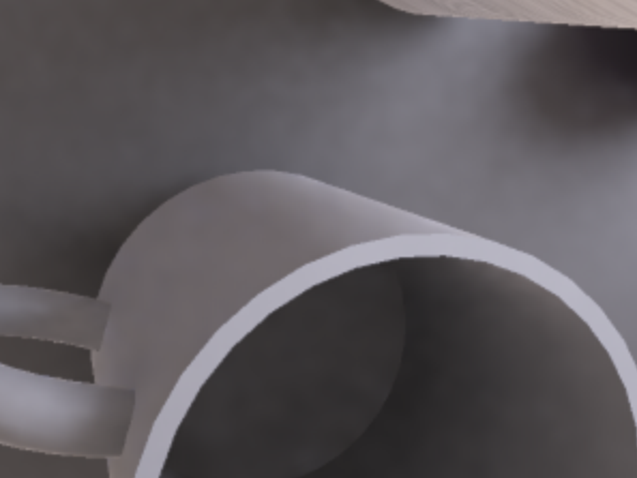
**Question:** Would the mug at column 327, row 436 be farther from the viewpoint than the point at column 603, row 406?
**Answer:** yes

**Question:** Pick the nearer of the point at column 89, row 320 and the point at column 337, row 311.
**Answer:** the point at column 89, row 320

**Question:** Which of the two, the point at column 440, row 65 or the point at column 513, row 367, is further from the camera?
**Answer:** the point at column 440, row 65

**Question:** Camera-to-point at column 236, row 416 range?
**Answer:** approximately 202 mm

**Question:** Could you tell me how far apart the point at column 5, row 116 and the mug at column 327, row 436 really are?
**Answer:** approximately 108 mm

